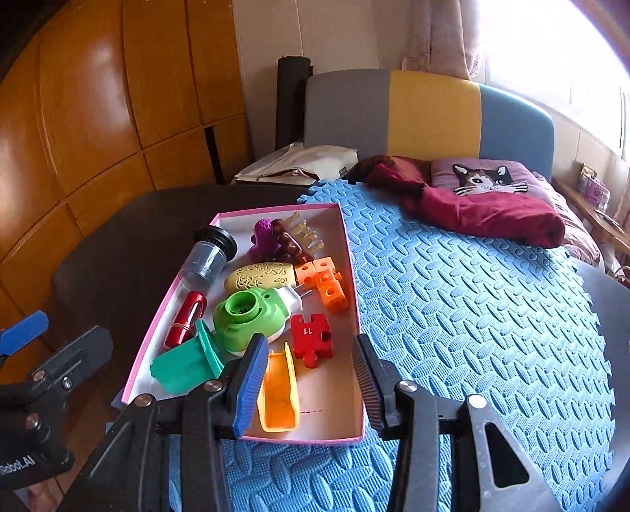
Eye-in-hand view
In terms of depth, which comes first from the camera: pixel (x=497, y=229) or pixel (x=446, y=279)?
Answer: pixel (x=446, y=279)
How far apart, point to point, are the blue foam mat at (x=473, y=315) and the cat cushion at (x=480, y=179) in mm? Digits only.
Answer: 608
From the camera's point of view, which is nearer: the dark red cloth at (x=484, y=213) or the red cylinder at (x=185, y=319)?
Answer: red cylinder
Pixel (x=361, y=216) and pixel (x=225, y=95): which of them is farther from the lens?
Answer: pixel (x=225, y=95)
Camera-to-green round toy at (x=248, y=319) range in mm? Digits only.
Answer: 182
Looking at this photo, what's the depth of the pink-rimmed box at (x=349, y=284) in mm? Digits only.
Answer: 226
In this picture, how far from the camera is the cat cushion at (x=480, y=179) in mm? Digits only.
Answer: 567
